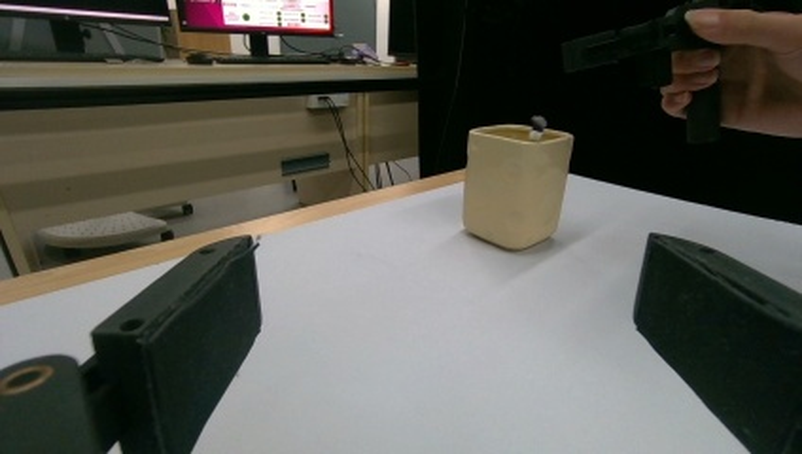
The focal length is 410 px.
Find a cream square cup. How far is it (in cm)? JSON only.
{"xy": [517, 169], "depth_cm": 36.7}
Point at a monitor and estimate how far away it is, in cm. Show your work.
Location: (299, 21)
Opposite edges: (180, 28), (333, 28)
Apparent size = 333 - 180 = 153 px
True size: about 59.4 cm
Depth = focal length * true size / apparent size = 410 * 59.4 / 153 = 159.2 cm
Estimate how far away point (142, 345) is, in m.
0.054
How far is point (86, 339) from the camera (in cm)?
26.8
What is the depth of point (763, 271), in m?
0.382
